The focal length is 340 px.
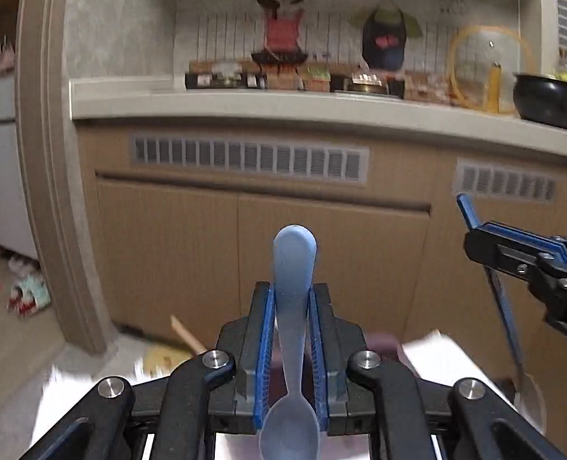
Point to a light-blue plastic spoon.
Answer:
[293,327]

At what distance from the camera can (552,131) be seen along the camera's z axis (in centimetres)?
55.4

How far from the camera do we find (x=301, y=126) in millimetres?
706

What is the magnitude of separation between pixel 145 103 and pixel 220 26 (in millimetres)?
681

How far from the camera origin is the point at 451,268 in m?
0.754

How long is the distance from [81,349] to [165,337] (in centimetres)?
34.5

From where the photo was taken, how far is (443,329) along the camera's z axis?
2.707ft

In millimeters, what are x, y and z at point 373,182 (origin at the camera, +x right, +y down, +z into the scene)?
(195, -101, 720)

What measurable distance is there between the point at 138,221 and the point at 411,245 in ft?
2.353

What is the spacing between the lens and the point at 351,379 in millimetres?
81

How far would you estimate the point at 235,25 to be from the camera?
1.168 metres

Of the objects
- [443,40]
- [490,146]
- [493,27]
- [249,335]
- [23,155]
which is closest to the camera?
[249,335]

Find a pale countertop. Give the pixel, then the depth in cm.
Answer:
[240,112], 69.7 cm

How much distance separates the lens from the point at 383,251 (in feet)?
2.540

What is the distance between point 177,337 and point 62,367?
457 mm

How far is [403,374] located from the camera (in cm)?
7.5

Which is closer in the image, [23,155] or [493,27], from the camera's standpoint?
[23,155]

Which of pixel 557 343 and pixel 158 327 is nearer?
pixel 557 343

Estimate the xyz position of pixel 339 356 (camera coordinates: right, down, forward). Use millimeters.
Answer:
(15, 34, 86)
